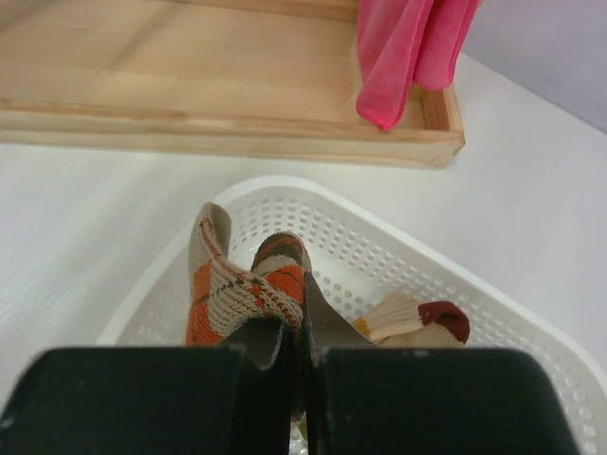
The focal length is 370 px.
which is deeper the held sock at (238,285) or point (500,44)
a) the held sock at (238,285)
b) point (500,44)
b

If you measured straight from point (500,44) to the held sock at (238,285) with a ruler, what would you get?
a) 990 mm
b) 560 mm
c) 180 mm
d) 317 mm
b

point (140,125) further from lens than point (585,429)
a) Yes
b) No
a

If you stretched a string from point (408,179) straight to point (140,125), how long would it be?
a) 285 mm
b) 554 mm
c) 146 mm
a

